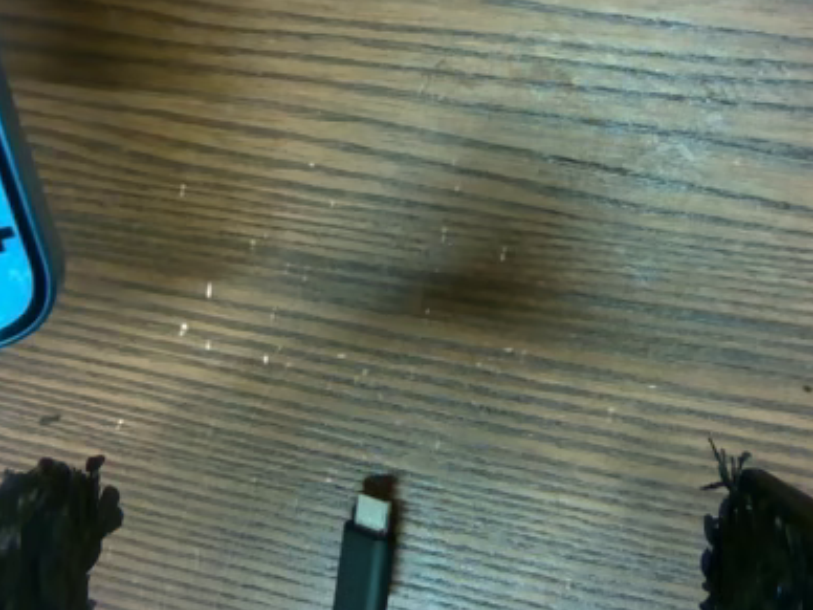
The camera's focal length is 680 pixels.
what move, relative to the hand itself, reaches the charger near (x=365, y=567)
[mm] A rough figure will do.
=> left 11, down 49, forward 31
